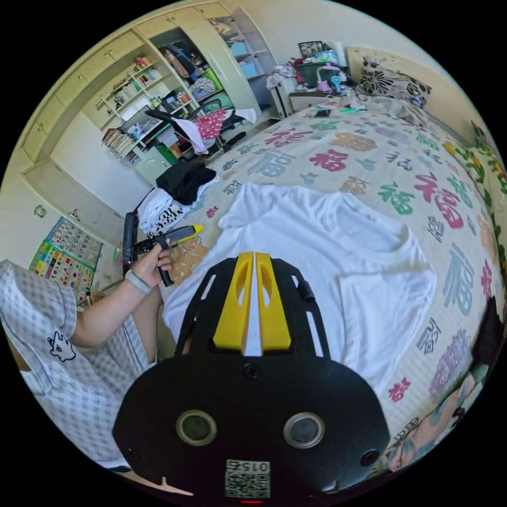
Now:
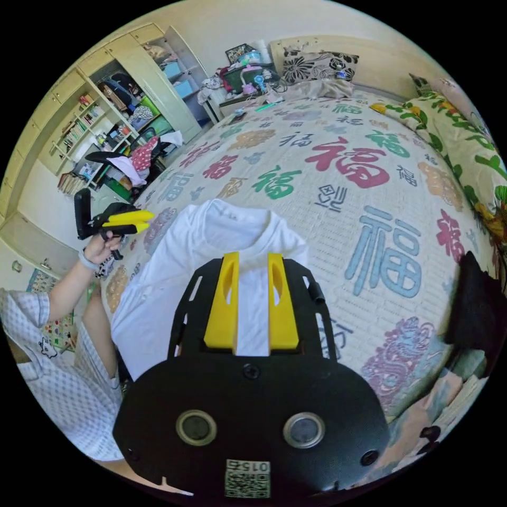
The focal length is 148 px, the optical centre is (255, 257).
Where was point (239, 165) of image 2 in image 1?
[353, 165]
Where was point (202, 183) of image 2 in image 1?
[312, 170]
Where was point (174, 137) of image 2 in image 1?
[248, 113]
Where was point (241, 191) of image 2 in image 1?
[368, 194]
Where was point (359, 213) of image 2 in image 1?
[449, 247]
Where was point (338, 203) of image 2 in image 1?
[440, 234]
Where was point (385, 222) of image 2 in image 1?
[461, 259]
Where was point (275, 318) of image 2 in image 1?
moved
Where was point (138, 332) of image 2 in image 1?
hidden
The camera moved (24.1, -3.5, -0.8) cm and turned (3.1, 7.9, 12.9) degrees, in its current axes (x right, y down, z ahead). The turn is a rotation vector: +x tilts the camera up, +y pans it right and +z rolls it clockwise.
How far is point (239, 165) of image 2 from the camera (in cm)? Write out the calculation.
Match in image 1: (353, 165)
Lens distortion: too large to triangulate
Estimated depth ≈ 41.3 cm
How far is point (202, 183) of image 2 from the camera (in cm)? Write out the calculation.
Match in image 1: (312, 170)
Lens distortion: too large to triangulate
Estimated depth ≈ 44.6 cm
